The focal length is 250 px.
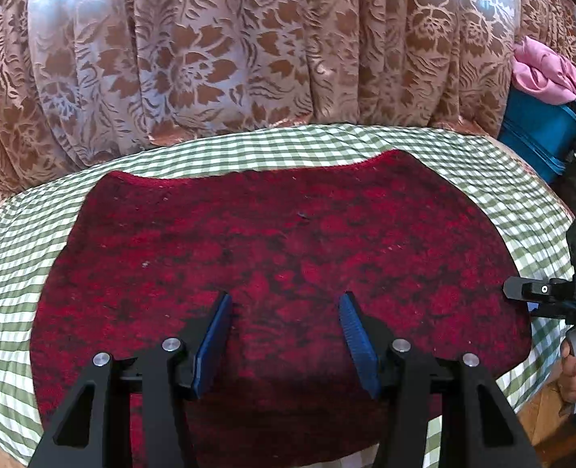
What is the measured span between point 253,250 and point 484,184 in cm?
48.2

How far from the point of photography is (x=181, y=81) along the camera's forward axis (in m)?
0.387

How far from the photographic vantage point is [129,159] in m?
0.401

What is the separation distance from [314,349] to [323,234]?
0.076 meters

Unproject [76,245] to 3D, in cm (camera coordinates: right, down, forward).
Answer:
(-17.1, 0.9, 14.6)

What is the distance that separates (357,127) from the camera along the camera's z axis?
0.471 metres

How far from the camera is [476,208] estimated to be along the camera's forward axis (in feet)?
0.641

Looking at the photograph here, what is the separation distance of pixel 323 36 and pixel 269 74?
0.449 ft

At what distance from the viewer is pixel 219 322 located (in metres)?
0.094

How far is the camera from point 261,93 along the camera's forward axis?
476 millimetres

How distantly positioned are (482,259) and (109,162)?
612 millimetres

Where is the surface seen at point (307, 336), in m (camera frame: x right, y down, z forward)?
(0.010, 0.050, 0.113)

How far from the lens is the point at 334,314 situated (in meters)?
0.121

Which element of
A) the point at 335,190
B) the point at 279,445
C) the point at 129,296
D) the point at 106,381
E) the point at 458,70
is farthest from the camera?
the point at 458,70

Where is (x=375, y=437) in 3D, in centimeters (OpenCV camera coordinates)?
(4.1, 9.3, 8.0)

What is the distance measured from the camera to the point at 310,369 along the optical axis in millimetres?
103

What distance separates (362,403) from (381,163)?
23.0cm

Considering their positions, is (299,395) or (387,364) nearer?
(387,364)

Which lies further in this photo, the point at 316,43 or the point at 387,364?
the point at 316,43

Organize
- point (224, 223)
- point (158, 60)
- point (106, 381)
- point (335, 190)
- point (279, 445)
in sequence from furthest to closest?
point (158, 60)
point (335, 190)
point (224, 223)
point (279, 445)
point (106, 381)

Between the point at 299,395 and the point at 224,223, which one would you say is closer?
the point at 299,395

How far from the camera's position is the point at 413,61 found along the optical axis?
44.0 cm

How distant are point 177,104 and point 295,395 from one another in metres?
0.529
